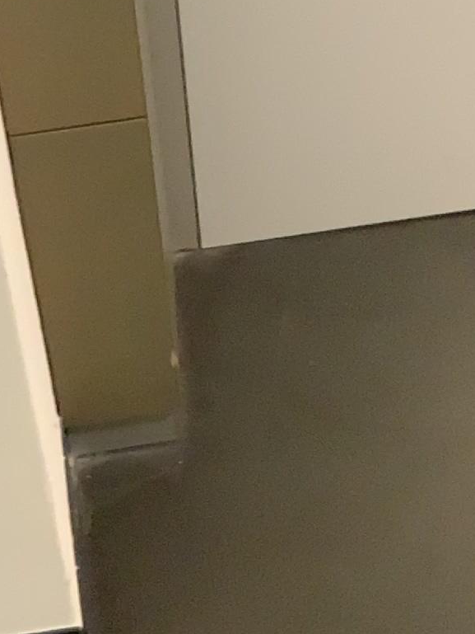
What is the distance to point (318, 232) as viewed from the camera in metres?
2.42

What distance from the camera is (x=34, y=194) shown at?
170 cm

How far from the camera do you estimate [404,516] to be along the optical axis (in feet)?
6.20

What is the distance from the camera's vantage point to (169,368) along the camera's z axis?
79.2 inches

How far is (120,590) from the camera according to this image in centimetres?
181

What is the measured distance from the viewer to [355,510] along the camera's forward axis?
74.9 inches

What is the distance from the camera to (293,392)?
6.92ft

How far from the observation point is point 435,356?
7.08 feet

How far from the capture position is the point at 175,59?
2.17 meters
